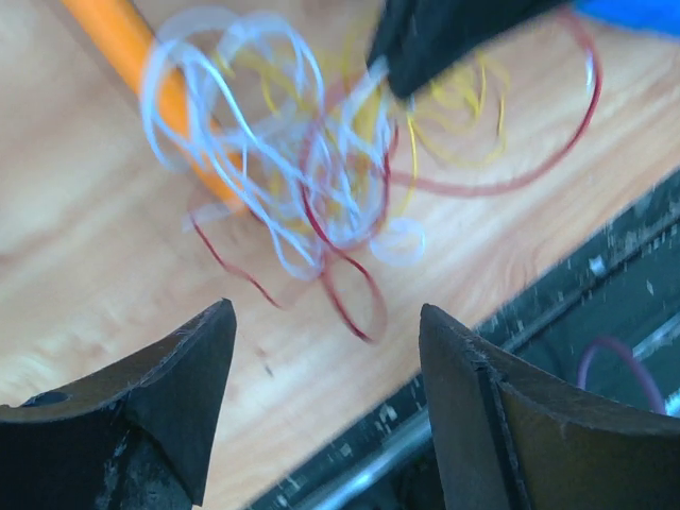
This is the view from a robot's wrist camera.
Question: the depth at pixel x=116, y=456?
Answer: 6.5 centimeters

Question: How far away from the viewer does pixel x=244, y=46 sit?
Answer: 32.9 centimeters

Question: Camera distance of pixel x=81, y=31?
Answer: 31.3 centimeters

Question: So how far away from us is pixel x=420, y=145 in this picture?
Answer: 35.2 centimeters

Question: How much distance lies between pixel x=653, y=98 and pixel x=420, y=145, point to point?
Answer: 20.0 centimeters

